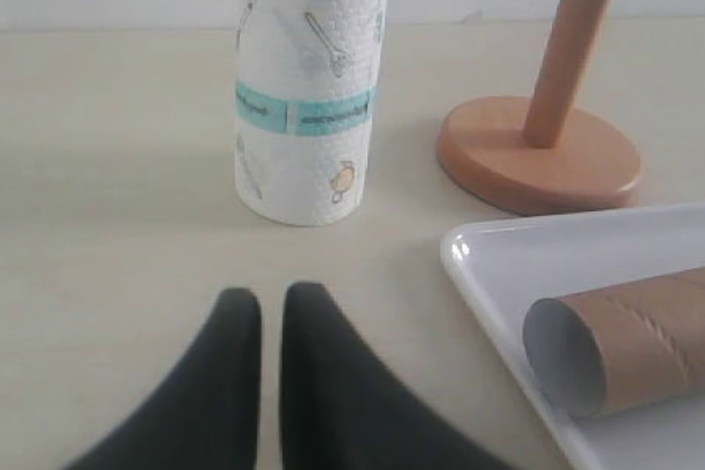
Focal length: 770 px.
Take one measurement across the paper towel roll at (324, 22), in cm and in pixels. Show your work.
Actual size ≈ 7.3 cm
Edge pixels: (241, 12), (382, 29)
Size in the image = √((382 − 241)² + (29 − 12)²) = 142 px
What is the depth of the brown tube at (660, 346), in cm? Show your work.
Actual size ≈ 4.8 cm
Edge pixels: (647, 280), (671, 395)
Size in the image = √((671 − 647)² + (395 − 280)²) = 117 px
Distance = focal length × actual size ÷ size in the image = 770 × 4.8 ÷ 117 = 31.6 cm
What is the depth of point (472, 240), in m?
0.428
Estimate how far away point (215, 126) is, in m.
0.537
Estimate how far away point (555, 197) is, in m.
0.458
